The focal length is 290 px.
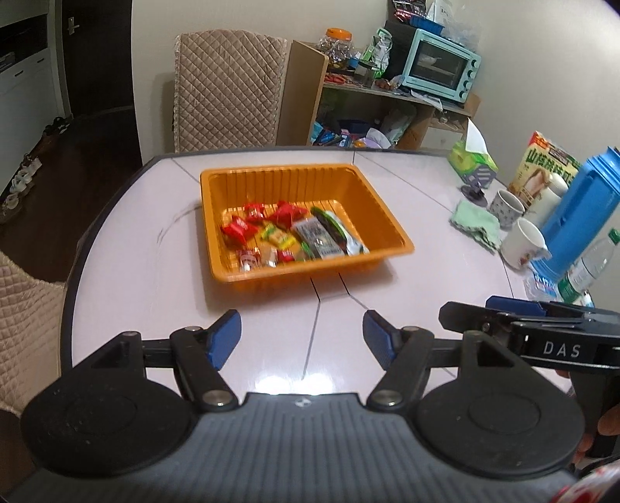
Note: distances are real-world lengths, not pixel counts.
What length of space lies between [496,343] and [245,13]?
4.587 ft

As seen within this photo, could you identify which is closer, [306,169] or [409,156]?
[306,169]

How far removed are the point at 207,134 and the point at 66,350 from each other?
1044 mm

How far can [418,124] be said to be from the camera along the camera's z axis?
4.123 ft

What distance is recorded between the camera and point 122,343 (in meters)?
0.079

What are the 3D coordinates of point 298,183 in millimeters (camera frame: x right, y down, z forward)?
(-9, -106, 491)

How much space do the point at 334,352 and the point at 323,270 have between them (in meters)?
0.113

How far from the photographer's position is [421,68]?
107.5 centimetres

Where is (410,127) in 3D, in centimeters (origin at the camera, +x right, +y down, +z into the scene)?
(54.4, -59.3, 130.5)

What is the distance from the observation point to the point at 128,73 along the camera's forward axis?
197.4 centimetres

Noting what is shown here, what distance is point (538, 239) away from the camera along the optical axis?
0.471 meters

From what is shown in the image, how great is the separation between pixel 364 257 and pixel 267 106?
0.978 meters

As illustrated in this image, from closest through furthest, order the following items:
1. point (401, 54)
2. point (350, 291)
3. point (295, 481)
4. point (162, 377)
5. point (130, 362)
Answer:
point (295, 481), point (130, 362), point (162, 377), point (350, 291), point (401, 54)

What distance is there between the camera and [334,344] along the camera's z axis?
1.139 ft

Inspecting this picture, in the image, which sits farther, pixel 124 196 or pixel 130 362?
pixel 124 196

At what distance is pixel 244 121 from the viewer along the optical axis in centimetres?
112.0

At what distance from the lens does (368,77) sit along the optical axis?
1046 mm

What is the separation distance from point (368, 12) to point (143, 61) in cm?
108.7

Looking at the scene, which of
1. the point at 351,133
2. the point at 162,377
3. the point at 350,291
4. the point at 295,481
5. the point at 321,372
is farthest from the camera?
the point at 351,133

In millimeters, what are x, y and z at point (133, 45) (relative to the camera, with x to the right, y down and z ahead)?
(-748, -880, 875)

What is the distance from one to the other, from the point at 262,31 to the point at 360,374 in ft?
4.451

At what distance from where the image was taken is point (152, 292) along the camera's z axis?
13.59 inches

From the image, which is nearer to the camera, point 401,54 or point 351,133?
point 401,54
